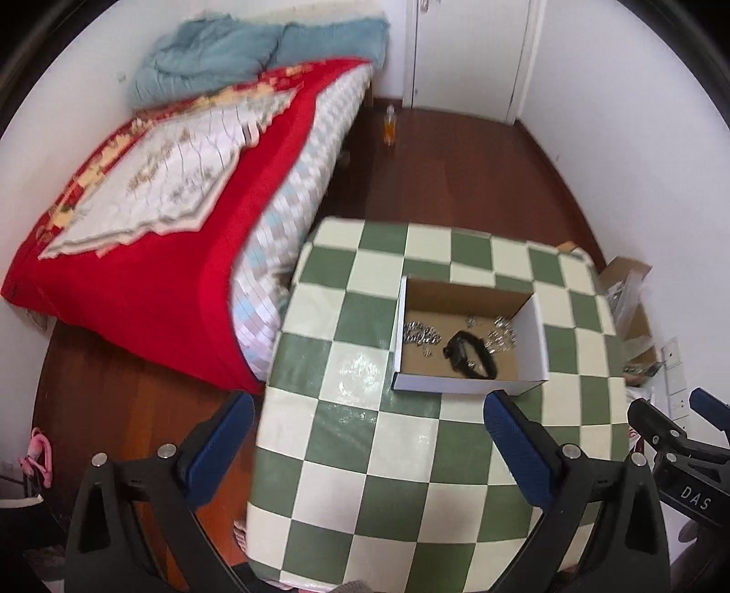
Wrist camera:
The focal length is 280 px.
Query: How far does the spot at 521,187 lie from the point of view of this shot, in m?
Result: about 1.267m
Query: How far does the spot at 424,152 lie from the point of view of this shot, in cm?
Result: about 138.9cm
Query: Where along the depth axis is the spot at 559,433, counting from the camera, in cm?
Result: about 29.4cm
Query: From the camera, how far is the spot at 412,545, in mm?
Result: about 238mm
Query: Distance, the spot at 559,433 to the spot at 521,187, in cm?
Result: about 141.6cm
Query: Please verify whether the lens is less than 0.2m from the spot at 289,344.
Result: no
